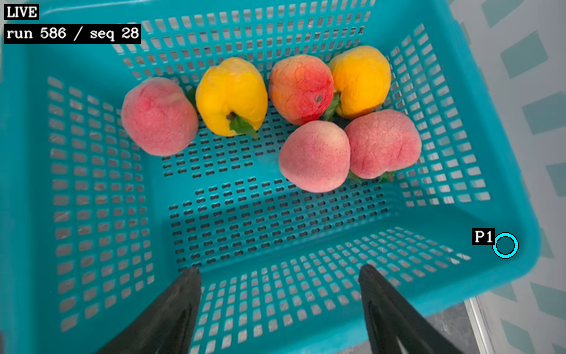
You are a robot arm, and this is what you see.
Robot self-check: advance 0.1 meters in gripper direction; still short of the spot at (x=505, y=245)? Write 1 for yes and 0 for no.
0
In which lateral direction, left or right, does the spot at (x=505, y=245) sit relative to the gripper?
right
